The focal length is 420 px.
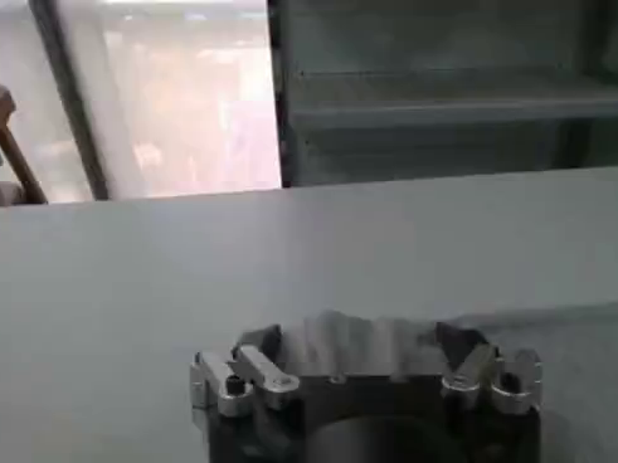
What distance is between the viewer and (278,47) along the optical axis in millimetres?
1166

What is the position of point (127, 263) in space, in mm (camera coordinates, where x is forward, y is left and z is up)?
(289, 123, -22)

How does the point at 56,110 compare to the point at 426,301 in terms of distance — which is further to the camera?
the point at 56,110

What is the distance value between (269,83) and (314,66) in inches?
10.58

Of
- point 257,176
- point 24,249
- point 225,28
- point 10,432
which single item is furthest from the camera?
point 257,176

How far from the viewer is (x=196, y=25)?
135.2 centimetres

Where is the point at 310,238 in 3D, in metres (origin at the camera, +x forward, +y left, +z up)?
(0.307, -0.001, -0.005)

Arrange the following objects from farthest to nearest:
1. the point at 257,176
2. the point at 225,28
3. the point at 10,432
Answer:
the point at 257,176 > the point at 225,28 > the point at 10,432

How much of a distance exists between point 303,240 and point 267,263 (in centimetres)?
3.6

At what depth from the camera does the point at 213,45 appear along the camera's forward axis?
138.0 cm

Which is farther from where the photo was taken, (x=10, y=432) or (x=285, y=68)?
(x=285, y=68)

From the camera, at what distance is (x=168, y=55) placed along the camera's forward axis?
1398mm

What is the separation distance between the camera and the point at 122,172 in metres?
1.60

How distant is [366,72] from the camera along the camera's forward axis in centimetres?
119.9

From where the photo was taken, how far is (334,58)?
120.7cm

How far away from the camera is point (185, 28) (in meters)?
1.35

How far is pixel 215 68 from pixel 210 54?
0.04 meters

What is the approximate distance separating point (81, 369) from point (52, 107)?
1574 millimetres

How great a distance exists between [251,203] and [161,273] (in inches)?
4.23

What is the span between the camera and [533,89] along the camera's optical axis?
3.148 ft

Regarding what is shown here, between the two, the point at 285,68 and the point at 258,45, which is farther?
the point at 258,45

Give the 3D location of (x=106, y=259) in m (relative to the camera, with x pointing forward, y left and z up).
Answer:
(0.295, 0.140, -0.020)

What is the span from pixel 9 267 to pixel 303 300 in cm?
20.6
